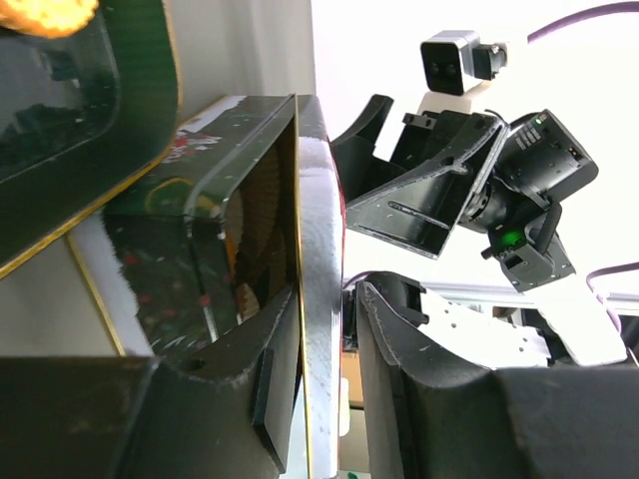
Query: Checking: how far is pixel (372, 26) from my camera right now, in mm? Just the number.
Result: 565
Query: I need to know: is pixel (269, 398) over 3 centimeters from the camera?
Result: yes
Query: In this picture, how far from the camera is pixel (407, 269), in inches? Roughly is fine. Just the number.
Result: 34
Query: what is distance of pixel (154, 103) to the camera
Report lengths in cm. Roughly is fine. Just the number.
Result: 15
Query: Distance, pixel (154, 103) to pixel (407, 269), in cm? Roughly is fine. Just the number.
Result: 75
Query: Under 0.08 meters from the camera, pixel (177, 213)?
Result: no
